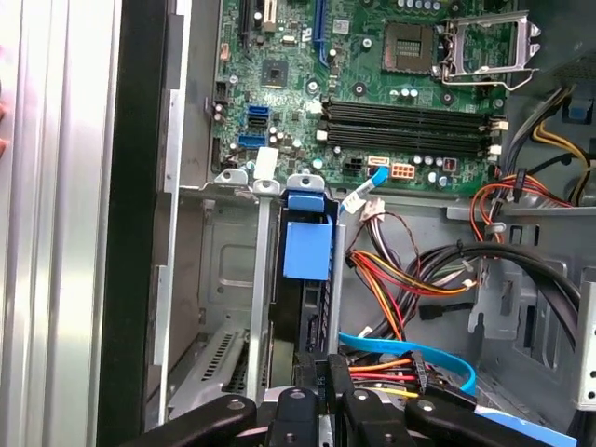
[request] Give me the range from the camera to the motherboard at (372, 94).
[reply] 0.309 m
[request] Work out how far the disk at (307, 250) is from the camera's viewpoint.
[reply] 0.171 m
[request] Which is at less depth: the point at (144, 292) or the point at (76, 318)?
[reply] the point at (144, 292)
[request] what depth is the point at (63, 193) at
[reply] 0.326 m
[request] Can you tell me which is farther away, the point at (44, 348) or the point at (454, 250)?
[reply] the point at (44, 348)
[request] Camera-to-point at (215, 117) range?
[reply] 0.297 m
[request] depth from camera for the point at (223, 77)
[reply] 0.306 m
